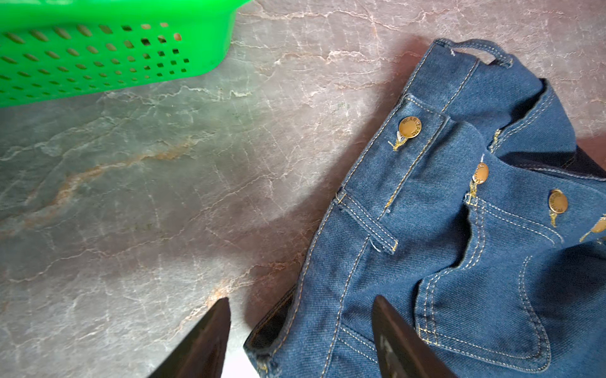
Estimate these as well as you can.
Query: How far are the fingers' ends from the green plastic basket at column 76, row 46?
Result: Around 14.5 centimetres
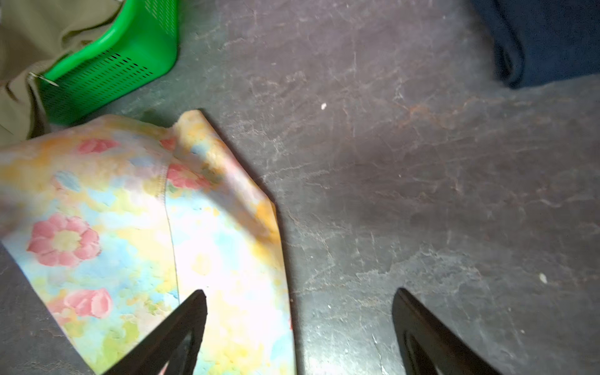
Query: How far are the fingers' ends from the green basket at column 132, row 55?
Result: Around 37.6 centimetres
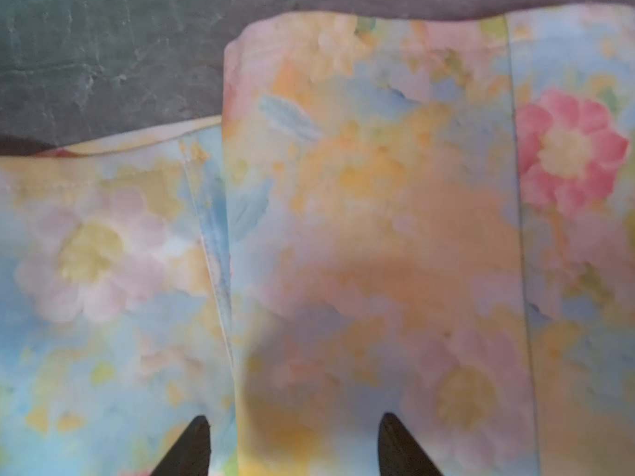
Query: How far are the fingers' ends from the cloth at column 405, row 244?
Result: Around 7.6 centimetres
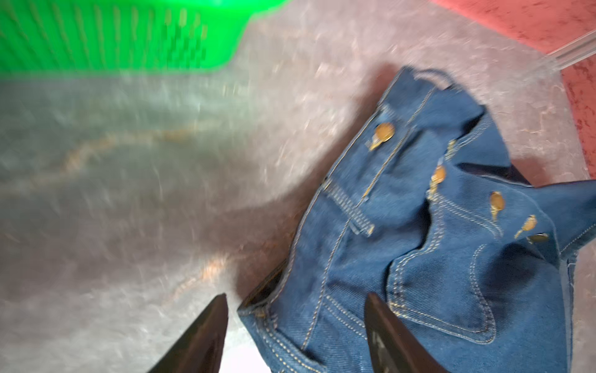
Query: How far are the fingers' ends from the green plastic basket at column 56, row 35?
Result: Around 17.1 centimetres
